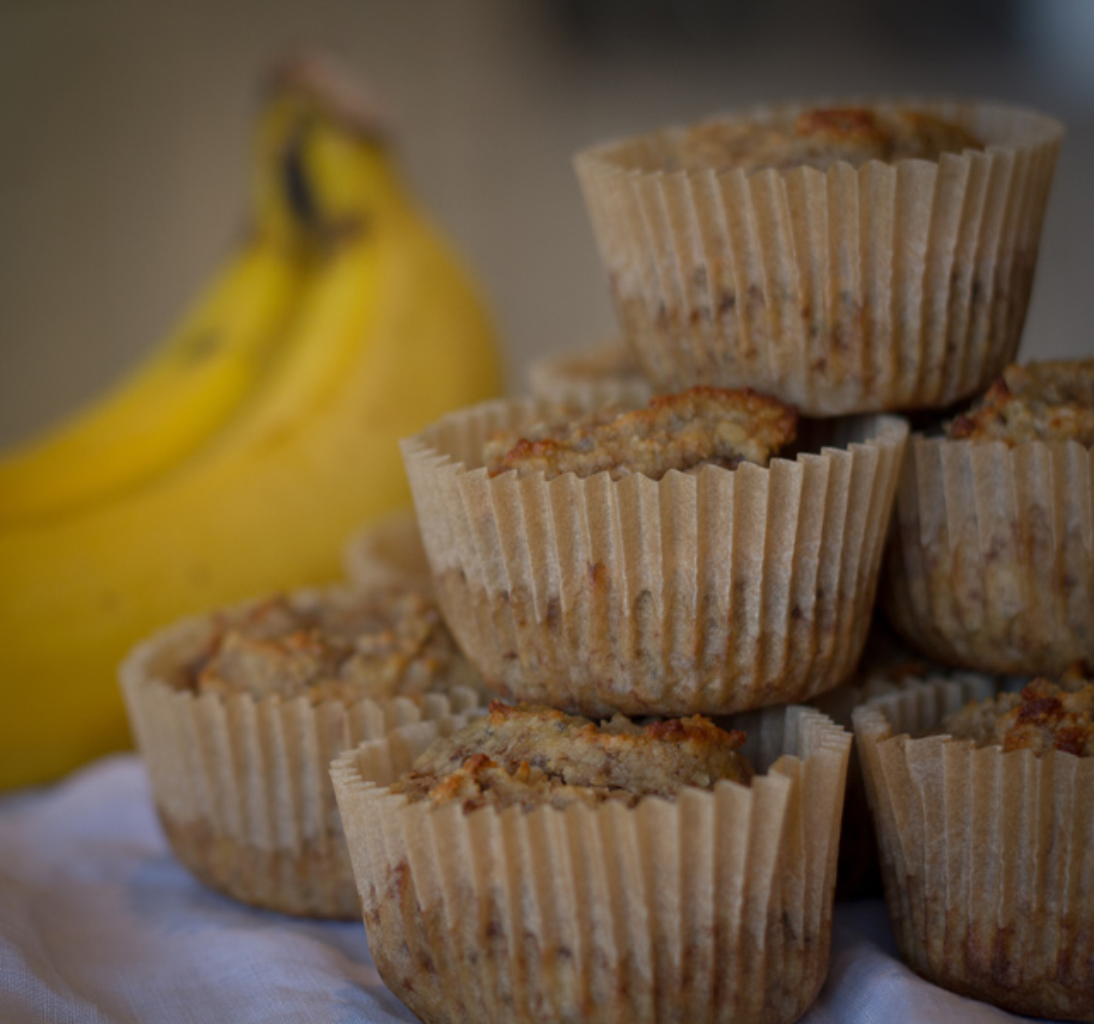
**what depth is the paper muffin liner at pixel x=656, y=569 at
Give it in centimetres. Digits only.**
26.9

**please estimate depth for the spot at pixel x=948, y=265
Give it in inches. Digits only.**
11.3

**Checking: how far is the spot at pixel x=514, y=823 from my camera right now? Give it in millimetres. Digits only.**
246

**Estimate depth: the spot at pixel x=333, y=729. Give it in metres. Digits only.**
0.299

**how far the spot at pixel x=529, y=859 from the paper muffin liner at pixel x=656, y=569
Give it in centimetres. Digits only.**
4.5

